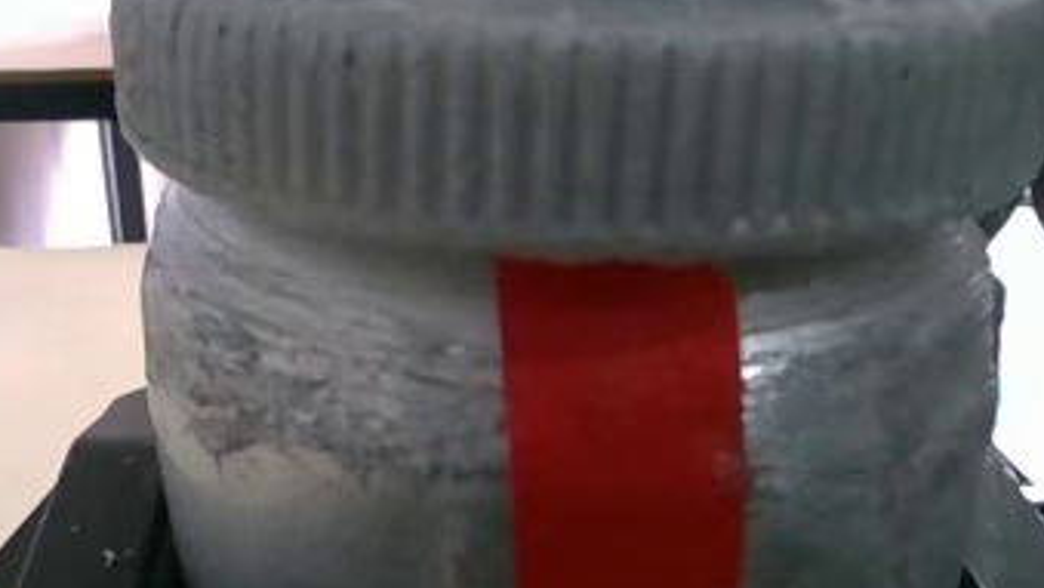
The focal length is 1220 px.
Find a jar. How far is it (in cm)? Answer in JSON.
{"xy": [571, 281], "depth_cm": 5.5}
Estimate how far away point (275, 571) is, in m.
0.062
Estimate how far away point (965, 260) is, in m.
0.061
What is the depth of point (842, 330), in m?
0.057
